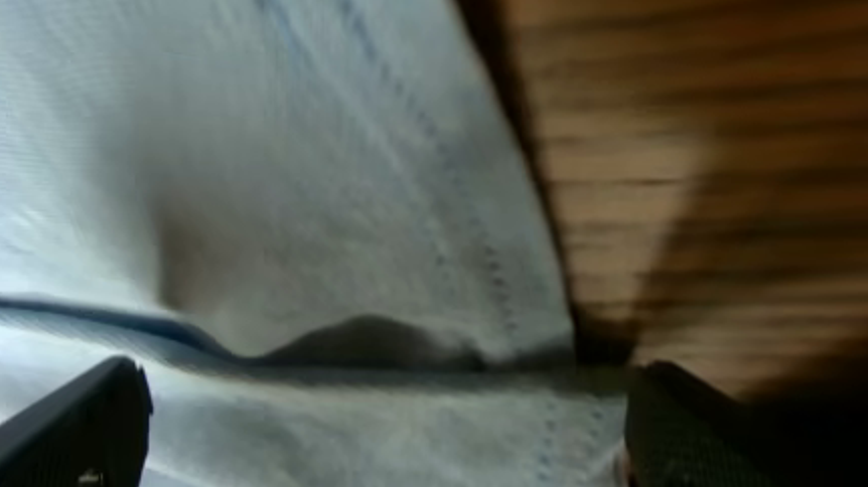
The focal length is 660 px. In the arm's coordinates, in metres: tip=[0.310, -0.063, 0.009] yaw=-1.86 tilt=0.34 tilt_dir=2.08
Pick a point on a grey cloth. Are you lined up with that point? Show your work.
Grey cloth: pixel (131, 137)
Going straight down, the gripper lands at: (404, 328)
Gap right in the image ≈ -0.040 m
Gap up in the image ≈ 0.031 m
Image right, in the arm's axes = (cos(yaw), sin(yaw)) = (cos(-1.86), sin(-1.86)) = (-0.285, -0.958)
Image up, in the arm's axes = (-sin(yaw), cos(yaw)) = (0.958, -0.285)
Move = gap right × image right + gap up × image up = -0.040 × (-0.285, -0.958) + 0.031 × (0.958, -0.285) = (0.041, 0.029) m
Target = tip + move = (0.310, -0.063) + (0.041, 0.029) = (0.351, -0.034) m
Distance to move = √(0.041² + 0.029²) = 0.050 m
Lined up (within 0.02 m)? 0.050 ≥ 0.02, so no
